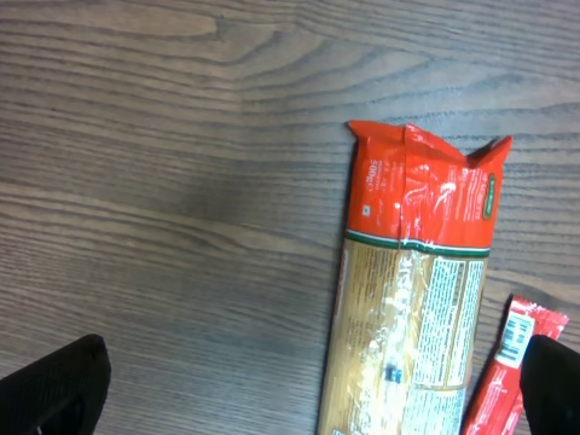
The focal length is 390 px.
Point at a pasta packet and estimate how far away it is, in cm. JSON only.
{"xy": [417, 266], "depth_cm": 21.0}
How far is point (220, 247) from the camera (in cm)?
24.9
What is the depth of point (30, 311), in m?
0.258
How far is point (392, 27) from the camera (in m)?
0.231
